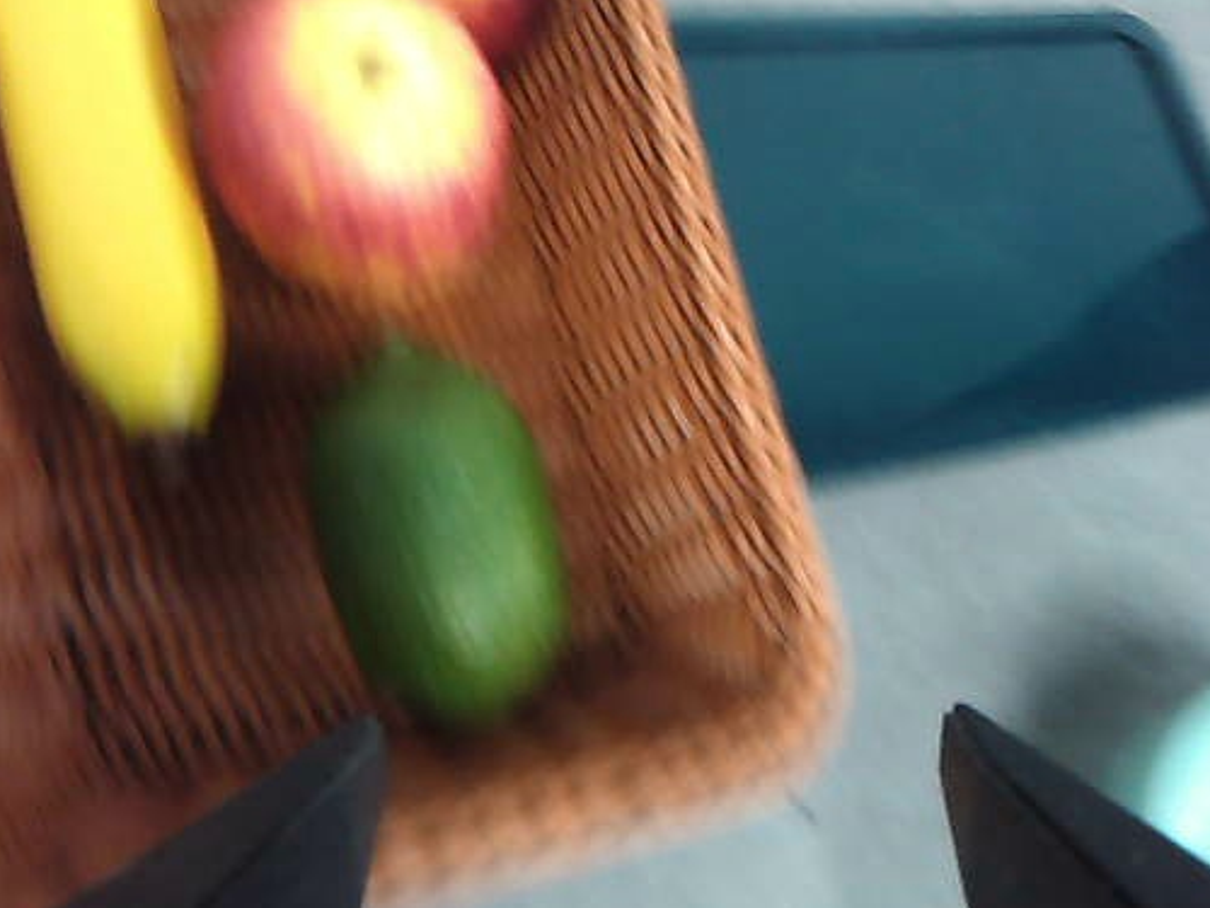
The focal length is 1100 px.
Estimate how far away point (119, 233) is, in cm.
24.0
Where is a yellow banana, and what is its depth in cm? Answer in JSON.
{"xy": [95, 165], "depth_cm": 24.2}
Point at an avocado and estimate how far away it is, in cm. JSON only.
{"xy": [436, 531], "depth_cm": 23.7}
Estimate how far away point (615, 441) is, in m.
0.30
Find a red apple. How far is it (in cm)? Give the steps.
Pixel: (354, 127)
Edges: (245, 229), (465, 29)
Size in the image = √((465 - 245)² + (229 - 29)²) = 297 px
Physical size ≈ 6.9 cm
Distance = focal length · physical size / size in the image = 1100 · 6.9 / 297 = 25.6 cm
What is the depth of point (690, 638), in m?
0.28
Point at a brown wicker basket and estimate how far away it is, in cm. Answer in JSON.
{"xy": [758, 577], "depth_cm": 26.1}
